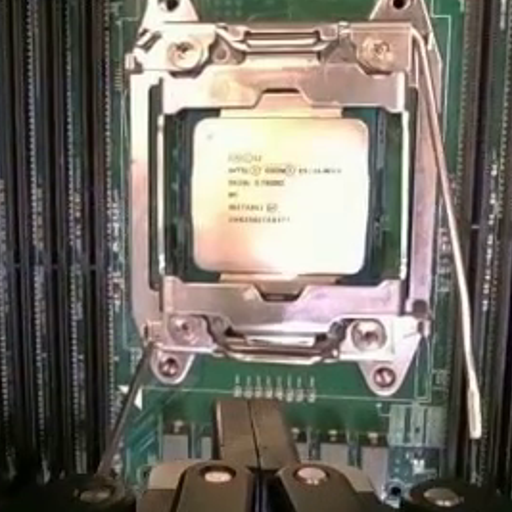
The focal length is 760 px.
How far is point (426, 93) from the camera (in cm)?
18.2
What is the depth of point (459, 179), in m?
0.185
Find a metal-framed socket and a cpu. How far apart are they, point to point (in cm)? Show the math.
Metal-framed socket: pixel (277, 60), depth ≈ 18.3 cm
Cpu: pixel (280, 192), depth ≈ 18.6 cm
Gap in the image plane ≈ 3.2 cm
Depth gap = 18.6 − 18.3 = 0.3 cm
Total distance = √(gap in the image plane² + depth gap²) = √(3.2² + 0.3²) = 3.2 cm
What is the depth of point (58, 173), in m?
0.198
